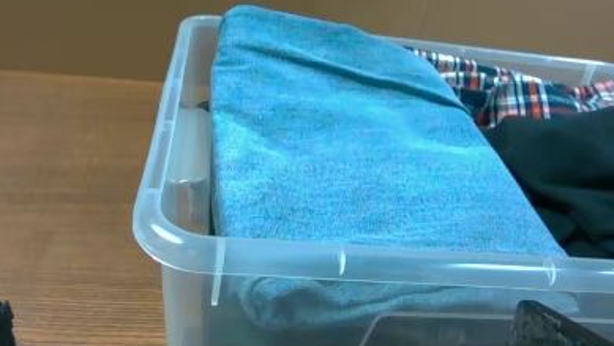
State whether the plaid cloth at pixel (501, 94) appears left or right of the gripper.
right
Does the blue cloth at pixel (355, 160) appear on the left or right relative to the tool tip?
right
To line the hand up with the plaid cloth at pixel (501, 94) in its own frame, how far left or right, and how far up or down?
right: 177 mm; down: 61 mm
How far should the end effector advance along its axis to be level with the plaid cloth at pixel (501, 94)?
290 mm
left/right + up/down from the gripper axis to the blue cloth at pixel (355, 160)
right: 50 mm; down: 60 mm
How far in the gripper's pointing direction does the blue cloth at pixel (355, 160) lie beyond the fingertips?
180 mm
